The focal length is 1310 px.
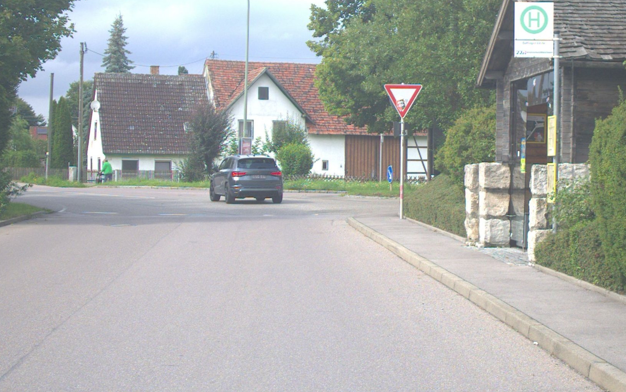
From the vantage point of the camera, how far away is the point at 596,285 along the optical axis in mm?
13733

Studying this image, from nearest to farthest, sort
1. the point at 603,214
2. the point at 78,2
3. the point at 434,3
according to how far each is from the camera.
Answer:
the point at 603,214 < the point at 434,3 < the point at 78,2

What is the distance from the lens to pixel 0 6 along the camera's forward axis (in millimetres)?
34780

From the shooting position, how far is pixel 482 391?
343 inches

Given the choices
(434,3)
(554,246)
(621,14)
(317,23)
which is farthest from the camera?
(317,23)

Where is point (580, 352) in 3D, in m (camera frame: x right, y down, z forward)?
(1.95, 1.14, 9.60)

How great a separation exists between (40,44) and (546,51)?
19024 millimetres

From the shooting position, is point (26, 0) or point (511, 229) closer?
point (511, 229)

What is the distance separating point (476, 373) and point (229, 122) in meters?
59.3

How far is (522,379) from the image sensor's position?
9.10m

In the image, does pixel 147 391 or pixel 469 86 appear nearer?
pixel 147 391

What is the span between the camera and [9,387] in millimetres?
8741

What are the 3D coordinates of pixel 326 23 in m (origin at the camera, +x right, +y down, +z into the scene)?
(0.49, -6.26, 48.08)

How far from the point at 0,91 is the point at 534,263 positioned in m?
17.9

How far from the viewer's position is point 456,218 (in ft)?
78.2

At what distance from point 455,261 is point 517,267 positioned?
1.22 metres

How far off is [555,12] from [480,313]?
438cm

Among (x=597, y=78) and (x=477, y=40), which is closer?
(x=597, y=78)

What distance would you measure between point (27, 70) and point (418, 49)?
9.63 metres

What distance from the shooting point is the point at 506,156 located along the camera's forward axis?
22249mm

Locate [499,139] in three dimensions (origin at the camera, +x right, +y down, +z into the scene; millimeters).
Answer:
(3225, -971, 22744)

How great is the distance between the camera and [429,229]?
25204 millimetres

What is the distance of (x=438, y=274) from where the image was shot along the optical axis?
1718 centimetres
